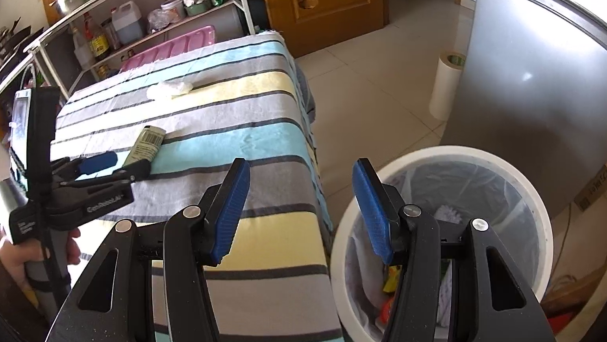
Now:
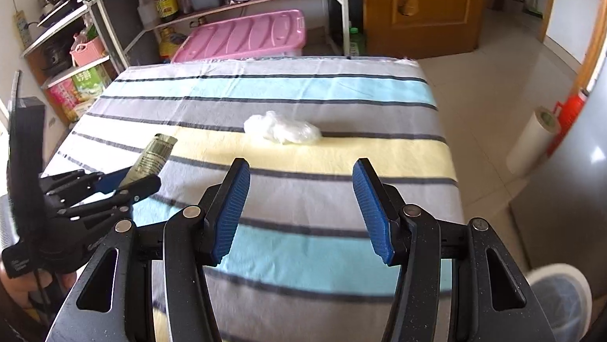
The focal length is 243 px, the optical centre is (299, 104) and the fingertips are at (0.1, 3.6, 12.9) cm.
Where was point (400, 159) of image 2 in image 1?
[243, 87]
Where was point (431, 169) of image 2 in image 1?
[266, 87]
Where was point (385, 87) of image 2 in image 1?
[243, 51]
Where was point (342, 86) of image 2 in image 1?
[214, 59]
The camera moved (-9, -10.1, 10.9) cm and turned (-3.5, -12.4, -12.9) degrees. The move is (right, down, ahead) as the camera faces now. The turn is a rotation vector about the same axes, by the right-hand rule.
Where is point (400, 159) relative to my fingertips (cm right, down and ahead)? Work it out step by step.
In image 1: (243, 87)
Lens distortion: too large to triangulate
Depth ≈ 21.1 cm
Right of the camera ≈ 9.4 cm
Down from the camera ≈ 5.2 cm
Offset = (right, down, depth) − fingertips = (9.4, 5.2, 21.1) − (0.1, 3.6, 12.9) = (9.3, 1.6, 8.2) cm
Would closing now pinch that exact spot? no
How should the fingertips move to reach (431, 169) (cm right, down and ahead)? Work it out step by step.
In image 1: (266, 87)
Lens distortion: too large to triangulate
Depth ≈ 19.7 cm
Right of the camera ≈ 12.3 cm
Down from the camera ≈ 6.0 cm
Offset = (right, down, depth) − fingertips = (12.3, 6.0, 19.7) − (0.1, 3.6, 12.9) = (12.2, 2.4, 6.8) cm
Would closing now pinch that exact spot? no
